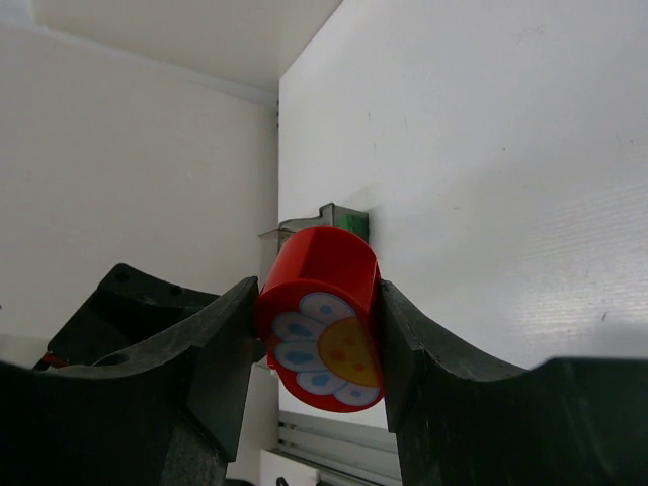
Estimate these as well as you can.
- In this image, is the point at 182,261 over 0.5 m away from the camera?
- Yep.
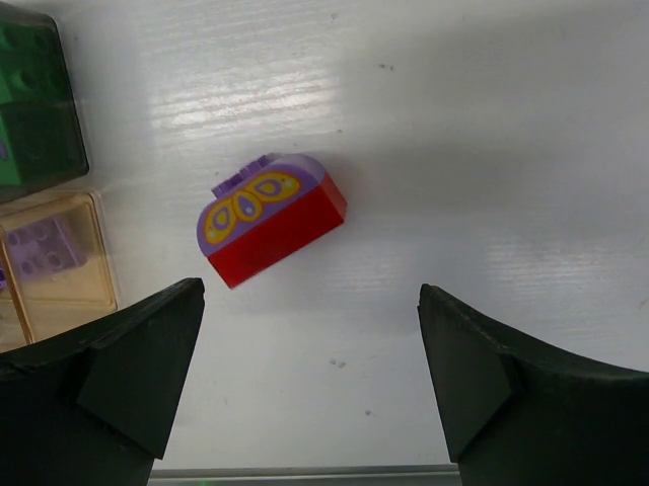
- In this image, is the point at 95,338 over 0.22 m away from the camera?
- Nope.
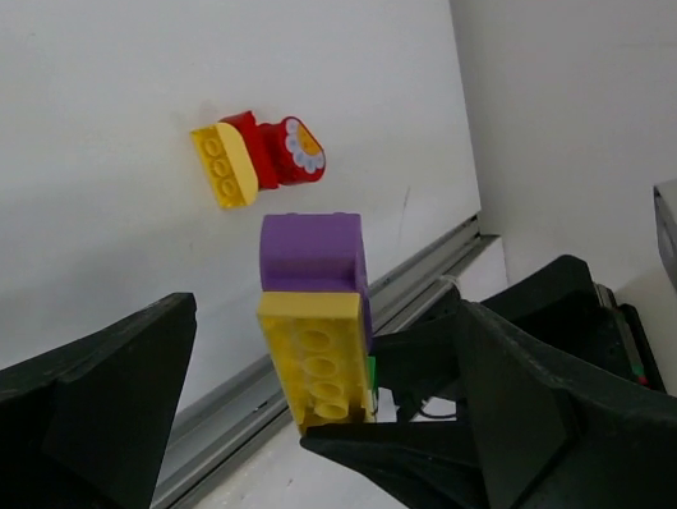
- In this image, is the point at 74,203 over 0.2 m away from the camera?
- Yep.
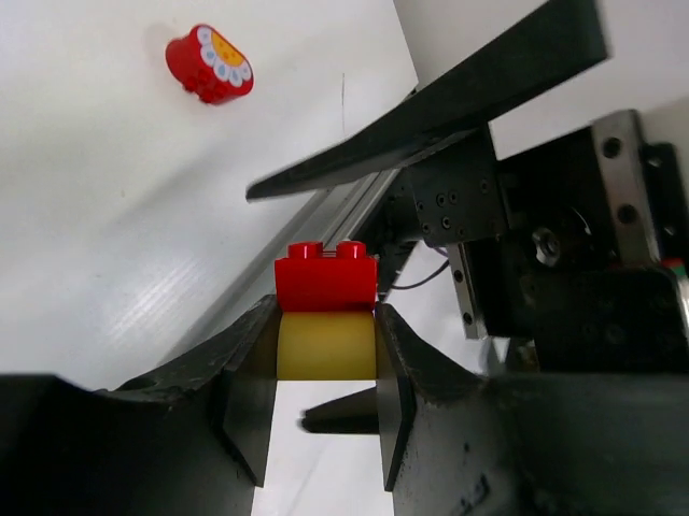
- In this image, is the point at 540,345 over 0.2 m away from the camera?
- Nope.
